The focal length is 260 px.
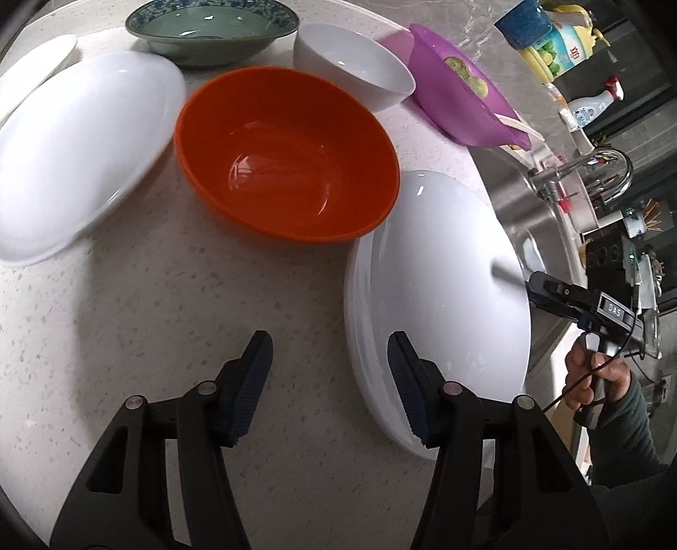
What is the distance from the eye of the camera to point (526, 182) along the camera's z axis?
55.4 cm

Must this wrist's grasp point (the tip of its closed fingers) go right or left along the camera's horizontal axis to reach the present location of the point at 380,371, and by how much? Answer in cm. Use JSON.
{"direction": "right", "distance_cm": 2.8}

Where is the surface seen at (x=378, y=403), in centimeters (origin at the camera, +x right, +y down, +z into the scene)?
(2.6, 7.4, 13.2)

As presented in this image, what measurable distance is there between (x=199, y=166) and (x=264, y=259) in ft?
0.208

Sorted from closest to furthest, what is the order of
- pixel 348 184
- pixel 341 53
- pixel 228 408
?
pixel 228 408 < pixel 348 184 < pixel 341 53

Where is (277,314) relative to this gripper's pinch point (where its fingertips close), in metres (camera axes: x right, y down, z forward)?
(-0.029, -0.012, 0.007)

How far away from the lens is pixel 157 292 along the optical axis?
0.363 ft

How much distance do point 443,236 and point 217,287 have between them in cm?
18.0

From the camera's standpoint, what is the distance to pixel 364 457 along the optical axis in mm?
135

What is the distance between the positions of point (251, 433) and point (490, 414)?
0.113 m

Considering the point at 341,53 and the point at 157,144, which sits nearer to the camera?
the point at 157,144

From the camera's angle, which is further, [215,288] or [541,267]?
[541,267]

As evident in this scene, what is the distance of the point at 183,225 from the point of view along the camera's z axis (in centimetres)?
12.5

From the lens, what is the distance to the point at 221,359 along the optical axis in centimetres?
11.8

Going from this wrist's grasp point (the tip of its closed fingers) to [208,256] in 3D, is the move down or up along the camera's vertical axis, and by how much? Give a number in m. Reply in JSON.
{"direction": "up", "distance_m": 0.043}

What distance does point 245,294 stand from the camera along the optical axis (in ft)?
0.433

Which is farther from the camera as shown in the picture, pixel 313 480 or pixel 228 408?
pixel 313 480

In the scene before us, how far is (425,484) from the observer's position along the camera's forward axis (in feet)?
0.483

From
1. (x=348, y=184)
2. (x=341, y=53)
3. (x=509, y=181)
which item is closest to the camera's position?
(x=348, y=184)

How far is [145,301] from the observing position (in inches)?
4.20

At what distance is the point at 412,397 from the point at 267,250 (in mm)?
106

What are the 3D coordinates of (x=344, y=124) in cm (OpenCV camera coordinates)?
(0.9, -9.6, 15.0)

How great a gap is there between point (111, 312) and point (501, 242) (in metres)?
0.355

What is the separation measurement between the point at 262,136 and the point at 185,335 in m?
0.129

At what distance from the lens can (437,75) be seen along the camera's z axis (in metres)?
0.204

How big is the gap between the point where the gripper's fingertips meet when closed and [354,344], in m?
0.016

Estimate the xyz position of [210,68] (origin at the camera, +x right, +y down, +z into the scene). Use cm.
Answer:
(-10.5, -17.7, 15.5)
